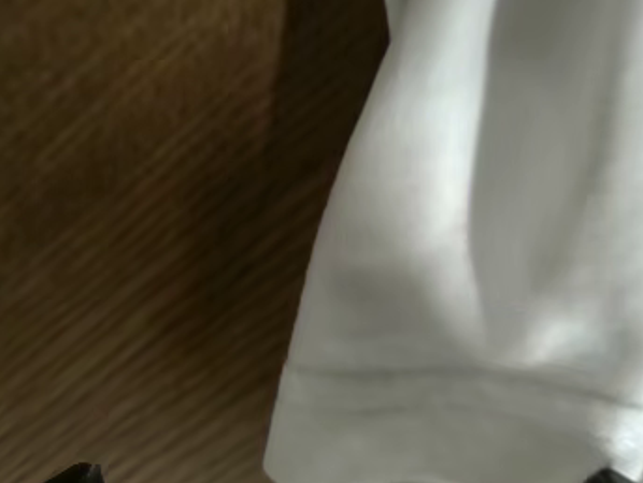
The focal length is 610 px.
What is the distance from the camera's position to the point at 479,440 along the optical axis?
91 mm

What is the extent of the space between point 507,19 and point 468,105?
0.044 feet

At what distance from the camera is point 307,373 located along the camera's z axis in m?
0.095

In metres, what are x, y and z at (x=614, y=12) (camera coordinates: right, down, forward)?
(0.037, -0.029, 0.077)

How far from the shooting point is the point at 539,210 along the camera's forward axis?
8.3 centimetres

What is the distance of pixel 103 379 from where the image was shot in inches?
4.50

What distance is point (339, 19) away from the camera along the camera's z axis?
10.2 centimetres

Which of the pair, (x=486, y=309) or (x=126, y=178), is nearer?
(x=486, y=309)

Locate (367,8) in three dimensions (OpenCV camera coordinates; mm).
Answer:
(8, -38, 102)

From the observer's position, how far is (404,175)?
85 mm

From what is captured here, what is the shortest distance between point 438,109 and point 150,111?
0.051 m

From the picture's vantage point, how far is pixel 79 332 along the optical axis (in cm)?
11.3

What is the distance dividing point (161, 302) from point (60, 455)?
0.124ft

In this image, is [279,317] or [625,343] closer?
[625,343]

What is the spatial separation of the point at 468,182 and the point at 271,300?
0.042m

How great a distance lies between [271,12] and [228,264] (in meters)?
0.043

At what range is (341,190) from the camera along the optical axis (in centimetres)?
8.8

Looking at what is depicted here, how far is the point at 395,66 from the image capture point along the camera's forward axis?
8.5cm

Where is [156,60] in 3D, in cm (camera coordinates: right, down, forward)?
(-2.8, -3.0, 10.5)

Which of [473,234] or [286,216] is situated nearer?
[473,234]
